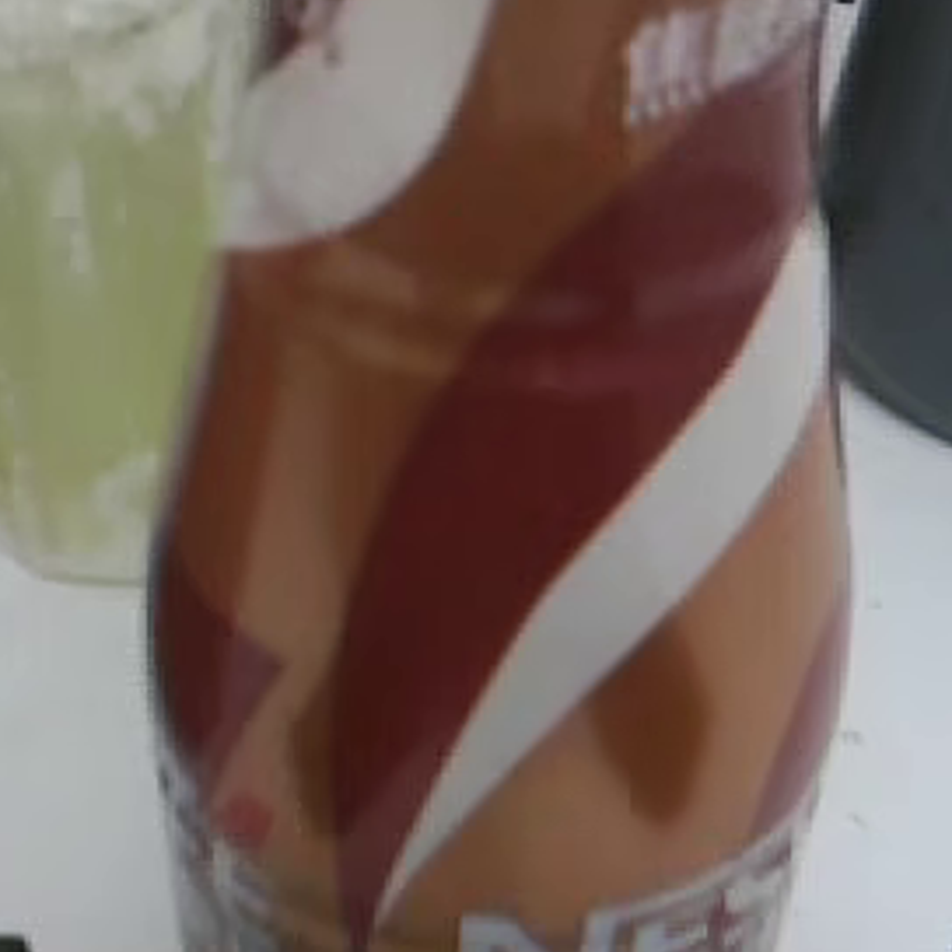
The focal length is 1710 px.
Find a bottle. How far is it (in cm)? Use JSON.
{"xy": [498, 582], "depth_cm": 10.8}
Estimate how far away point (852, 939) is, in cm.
19.9
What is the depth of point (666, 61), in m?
0.091
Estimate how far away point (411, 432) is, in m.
0.104
